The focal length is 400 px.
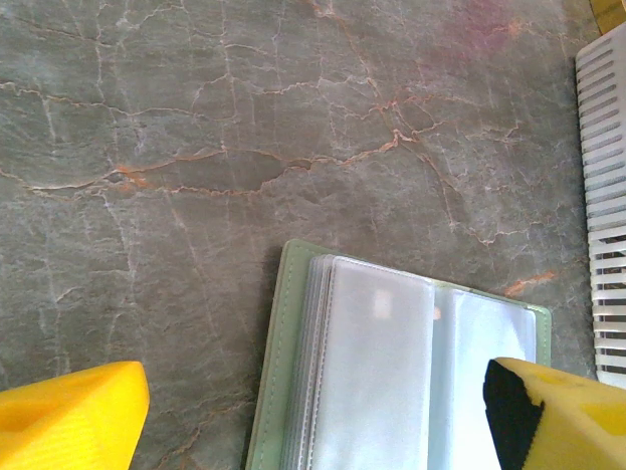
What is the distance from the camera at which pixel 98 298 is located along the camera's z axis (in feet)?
0.39

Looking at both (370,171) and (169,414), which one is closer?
(169,414)

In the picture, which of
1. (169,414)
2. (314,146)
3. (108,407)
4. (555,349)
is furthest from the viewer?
(555,349)

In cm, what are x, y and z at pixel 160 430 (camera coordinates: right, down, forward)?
(-4.7, 6.0, 12.0)

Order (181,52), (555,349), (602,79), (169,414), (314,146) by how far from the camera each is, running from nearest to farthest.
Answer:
(169,414)
(181,52)
(314,146)
(555,349)
(602,79)

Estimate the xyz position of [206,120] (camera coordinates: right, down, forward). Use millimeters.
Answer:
(-40, -43, 146)

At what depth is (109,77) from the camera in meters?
0.13

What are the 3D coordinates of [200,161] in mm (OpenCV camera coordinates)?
(-41, -27, 142)

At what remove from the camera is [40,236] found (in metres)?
0.11

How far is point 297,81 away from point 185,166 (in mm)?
65

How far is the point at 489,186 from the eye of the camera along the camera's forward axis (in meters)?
0.22

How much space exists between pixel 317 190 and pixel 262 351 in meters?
0.07

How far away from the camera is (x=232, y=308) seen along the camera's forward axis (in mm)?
138

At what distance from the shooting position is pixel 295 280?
145 millimetres

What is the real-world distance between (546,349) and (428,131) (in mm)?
130

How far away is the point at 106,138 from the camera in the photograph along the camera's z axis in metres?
0.13

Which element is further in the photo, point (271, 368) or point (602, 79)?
point (602, 79)

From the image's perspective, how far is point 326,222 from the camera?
16.3 cm

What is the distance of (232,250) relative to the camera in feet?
0.46

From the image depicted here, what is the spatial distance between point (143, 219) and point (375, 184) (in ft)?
0.33

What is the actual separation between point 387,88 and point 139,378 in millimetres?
168

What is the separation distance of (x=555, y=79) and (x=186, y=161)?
0.904 ft

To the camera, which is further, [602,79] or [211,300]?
[602,79]
